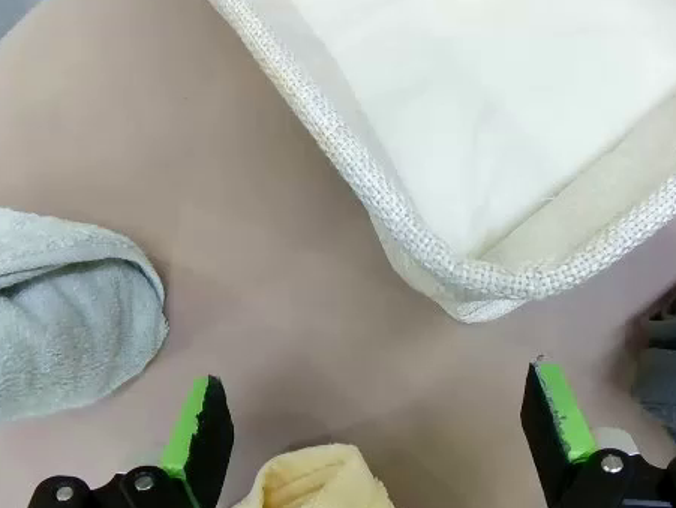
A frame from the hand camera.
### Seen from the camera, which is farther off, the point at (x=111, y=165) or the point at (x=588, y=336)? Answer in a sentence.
In this photo, of the point at (x=111, y=165) and the point at (x=588, y=336), the more distant one is the point at (x=111, y=165).

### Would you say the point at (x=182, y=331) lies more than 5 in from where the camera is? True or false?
true

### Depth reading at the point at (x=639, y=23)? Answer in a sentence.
The camera is separated from the point at (x=639, y=23) by 8.9 in.

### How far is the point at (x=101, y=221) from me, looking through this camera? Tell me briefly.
The camera depth at the point at (x=101, y=221) is 11.0 in.

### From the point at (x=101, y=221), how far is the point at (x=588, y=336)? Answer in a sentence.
Taking depth into account, the point at (x=101, y=221) and the point at (x=588, y=336) are 10.0 in apart.

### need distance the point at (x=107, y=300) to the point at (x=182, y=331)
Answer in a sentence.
From the point at (x=107, y=300) to the point at (x=182, y=331) it is 2.1 in.

